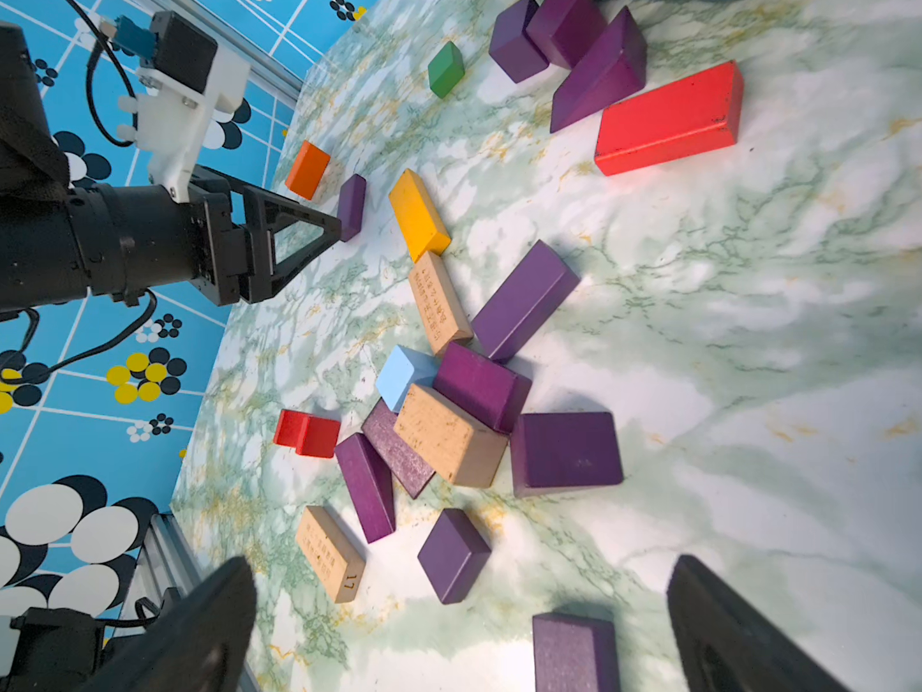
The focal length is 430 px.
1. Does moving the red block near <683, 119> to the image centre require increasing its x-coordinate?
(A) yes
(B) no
B
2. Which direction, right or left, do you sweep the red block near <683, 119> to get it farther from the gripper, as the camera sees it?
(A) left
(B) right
B
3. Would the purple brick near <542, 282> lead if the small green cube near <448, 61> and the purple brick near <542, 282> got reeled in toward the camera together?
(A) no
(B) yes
B
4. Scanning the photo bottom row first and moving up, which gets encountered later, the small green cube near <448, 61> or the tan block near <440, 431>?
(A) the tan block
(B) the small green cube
B
